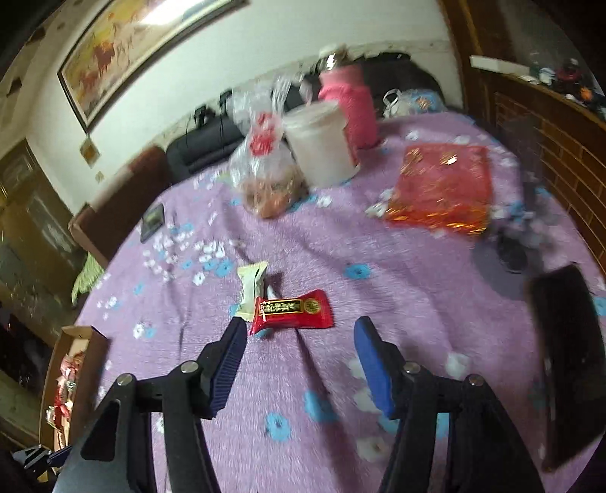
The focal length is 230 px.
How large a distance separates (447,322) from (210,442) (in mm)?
208

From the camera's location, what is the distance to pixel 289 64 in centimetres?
107.2

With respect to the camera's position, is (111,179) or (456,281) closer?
(456,281)

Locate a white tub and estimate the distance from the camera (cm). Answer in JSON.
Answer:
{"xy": [322, 146], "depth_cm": 26.2}

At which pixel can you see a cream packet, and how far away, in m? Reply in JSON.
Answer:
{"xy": [251, 288], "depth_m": 0.211}

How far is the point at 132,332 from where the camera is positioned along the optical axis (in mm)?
262

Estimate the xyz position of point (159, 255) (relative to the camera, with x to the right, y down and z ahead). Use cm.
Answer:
(-25.5, -1.1, 37.1)

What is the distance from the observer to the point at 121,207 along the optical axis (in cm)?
116.7

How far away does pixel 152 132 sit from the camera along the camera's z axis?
141.9 cm

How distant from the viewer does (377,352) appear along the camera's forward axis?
86 mm

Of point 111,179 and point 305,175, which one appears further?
point 111,179

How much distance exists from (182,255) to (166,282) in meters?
0.053

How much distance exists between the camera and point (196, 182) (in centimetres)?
56.2

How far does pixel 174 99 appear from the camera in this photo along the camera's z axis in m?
1.229

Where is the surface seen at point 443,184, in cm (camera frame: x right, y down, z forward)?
(15.9, -8.4, 21.1)

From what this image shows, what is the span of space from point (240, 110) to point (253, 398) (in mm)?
334

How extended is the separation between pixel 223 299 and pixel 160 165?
5.910ft

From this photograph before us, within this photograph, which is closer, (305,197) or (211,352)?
(211,352)

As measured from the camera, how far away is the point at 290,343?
0.179m

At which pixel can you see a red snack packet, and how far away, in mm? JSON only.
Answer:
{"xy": [291, 311], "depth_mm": 180}
